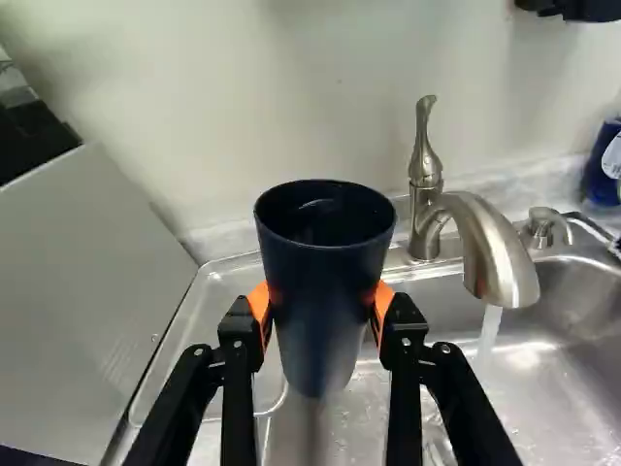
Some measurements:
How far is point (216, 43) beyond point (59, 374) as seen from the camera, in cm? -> Estimated 6.7 centimetres.
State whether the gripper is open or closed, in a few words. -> Closed around a dark cup
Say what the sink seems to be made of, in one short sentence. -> The sink seems to be made of stainless steel.
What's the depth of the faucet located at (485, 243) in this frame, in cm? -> Maybe 18.8 centimetres.
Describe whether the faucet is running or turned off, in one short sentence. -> The faucet is running, with water flowing into the sink.
